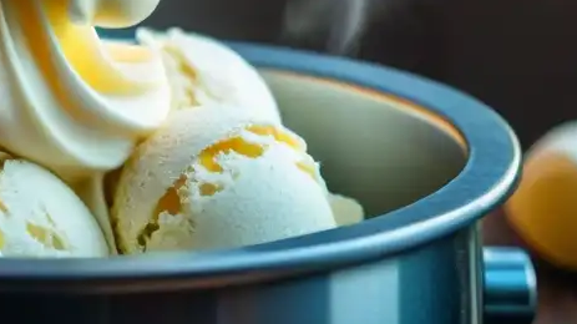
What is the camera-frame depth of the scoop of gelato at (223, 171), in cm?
78.4
